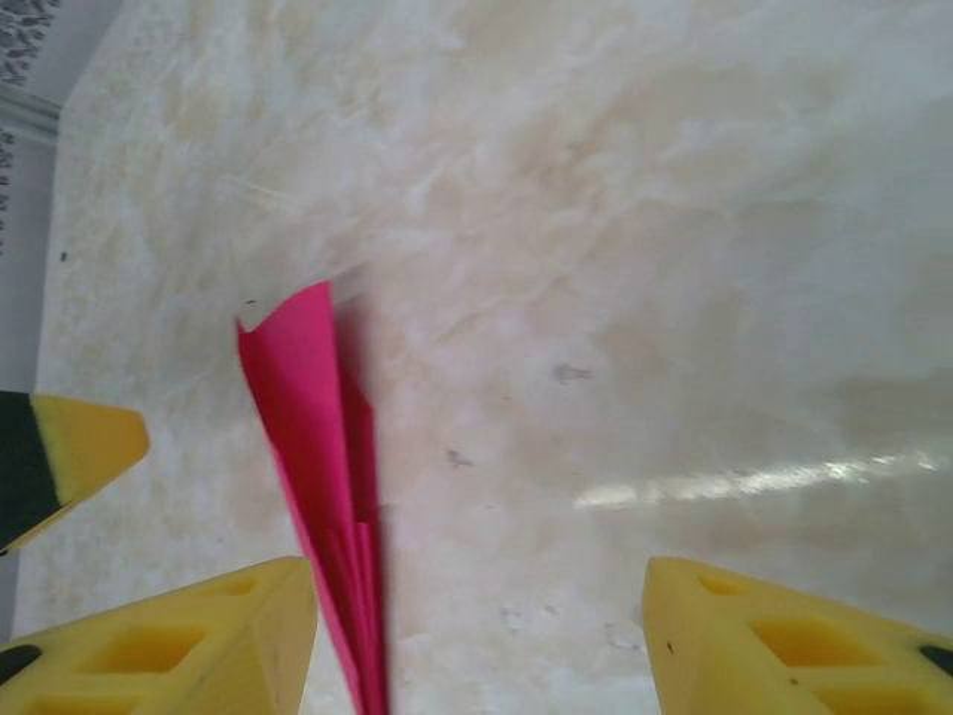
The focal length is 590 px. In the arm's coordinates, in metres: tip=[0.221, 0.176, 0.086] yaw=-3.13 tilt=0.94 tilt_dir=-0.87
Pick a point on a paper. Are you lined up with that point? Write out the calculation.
Paper: pixel (320, 477)
Where the gripper would land if lowered straight down: (674, 550)
Gap right in the picture ≈ -0.139 m
Gap up in the picture ≈ 0.021 m
Picture right, in the arm's axes = (cos(yaw), sin(yaw)) = (cos(-3.13), sin(-3.13)) = (-1.000, -0.012)
Picture up, in the arm's axes = (-sin(yaw), cos(yaw)) = (0.012, -1.000)
Move = gap right × picture right + gap up × picture up = -0.139 × (-1.000, -0.012) + 0.021 × (0.012, -1.000) = (0.139, -0.019) m
Goal = tip + move = (0.221, 0.176) + (0.139, -0.019) = (0.360, 0.157) m
Distance to move = √(0.139² + (-0.019)²) = 0.140 m
Lined up (within 0.02 m)? 0.140 ≥ 0.02, so no
